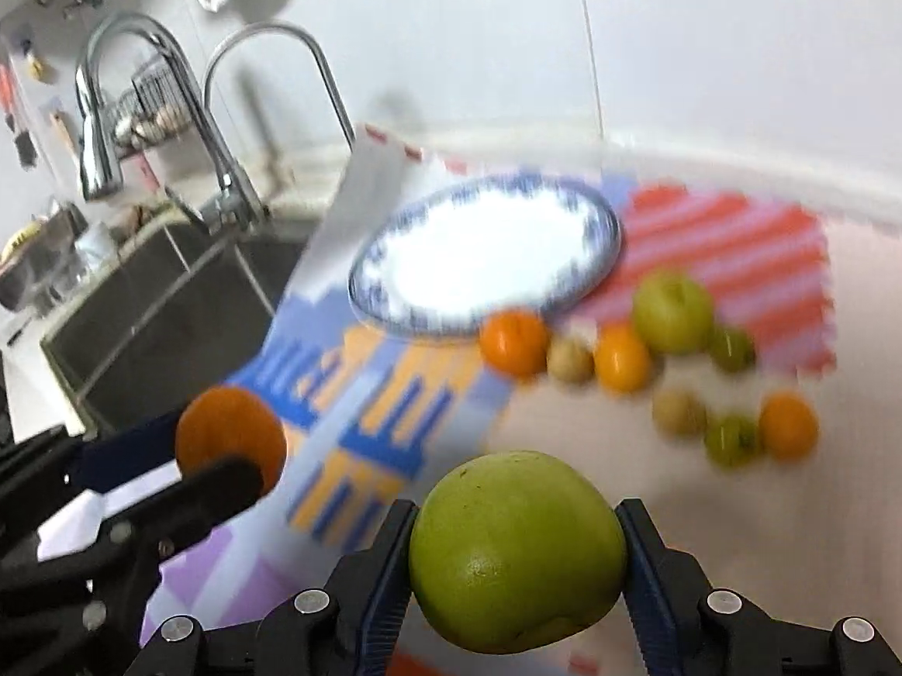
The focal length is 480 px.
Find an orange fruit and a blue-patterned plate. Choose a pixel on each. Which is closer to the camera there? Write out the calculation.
Orange fruit: pixel (787, 420), depth ~ 20.5 cm
Blue-patterned plate: pixel (529, 241), depth ~ 37.8 cm
Compare the depths: 20.5 < 37.8
Answer: orange fruit
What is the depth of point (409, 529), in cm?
10.1
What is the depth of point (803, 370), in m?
0.250
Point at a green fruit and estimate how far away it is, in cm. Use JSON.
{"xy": [516, 543], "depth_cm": 8.6}
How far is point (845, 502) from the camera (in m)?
0.193
